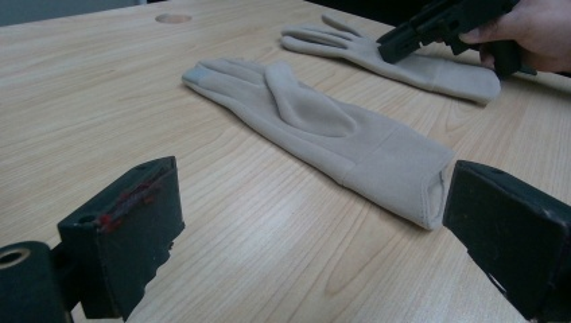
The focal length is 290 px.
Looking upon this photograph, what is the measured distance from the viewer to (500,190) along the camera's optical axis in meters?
0.071

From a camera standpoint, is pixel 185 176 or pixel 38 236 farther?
pixel 185 176

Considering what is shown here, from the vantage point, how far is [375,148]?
214 millimetres

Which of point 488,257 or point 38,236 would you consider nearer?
point 488,257

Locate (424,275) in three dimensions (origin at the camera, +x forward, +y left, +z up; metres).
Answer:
(0.148, -0.071, -0.058)

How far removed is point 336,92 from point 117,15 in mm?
343

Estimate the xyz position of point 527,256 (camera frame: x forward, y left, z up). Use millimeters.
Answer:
(65, -54, -21)

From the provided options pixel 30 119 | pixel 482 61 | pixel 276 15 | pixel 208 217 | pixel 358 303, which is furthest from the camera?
pixel 276 15

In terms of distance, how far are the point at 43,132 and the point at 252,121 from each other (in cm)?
15.0

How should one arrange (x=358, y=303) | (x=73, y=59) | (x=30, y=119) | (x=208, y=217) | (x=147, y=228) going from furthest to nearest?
(x=73, y=59) > (x=30, y=119) > (x=208, y=217) > (x=358, y=303) > (x=147, y=228)

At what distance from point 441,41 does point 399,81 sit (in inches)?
2.16

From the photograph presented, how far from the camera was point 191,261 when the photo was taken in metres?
0.144

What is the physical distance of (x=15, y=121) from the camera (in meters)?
0.215

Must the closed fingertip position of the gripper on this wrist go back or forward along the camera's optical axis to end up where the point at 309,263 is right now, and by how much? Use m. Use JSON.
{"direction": "forward", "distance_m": 0.034}

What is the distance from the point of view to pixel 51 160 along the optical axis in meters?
0.188

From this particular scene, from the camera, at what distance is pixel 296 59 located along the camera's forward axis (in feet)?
1.110

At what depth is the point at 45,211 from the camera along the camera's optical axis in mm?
158

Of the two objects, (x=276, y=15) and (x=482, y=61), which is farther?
(x=276, y=15)

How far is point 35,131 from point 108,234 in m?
0.209

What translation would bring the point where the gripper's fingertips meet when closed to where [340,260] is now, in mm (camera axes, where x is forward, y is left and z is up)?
(37, -18, -43)

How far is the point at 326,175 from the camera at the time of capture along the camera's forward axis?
19.8cm

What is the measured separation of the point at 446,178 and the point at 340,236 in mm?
93

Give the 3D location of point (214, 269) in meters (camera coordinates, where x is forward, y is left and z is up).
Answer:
(0.142, 0.034, -0.052)

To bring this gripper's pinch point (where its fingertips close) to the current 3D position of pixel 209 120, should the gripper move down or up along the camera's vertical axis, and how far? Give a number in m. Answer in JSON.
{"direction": "up", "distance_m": 0.041}

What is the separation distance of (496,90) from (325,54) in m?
0.182

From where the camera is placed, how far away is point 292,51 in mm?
357

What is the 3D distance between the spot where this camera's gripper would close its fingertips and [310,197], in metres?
0.070
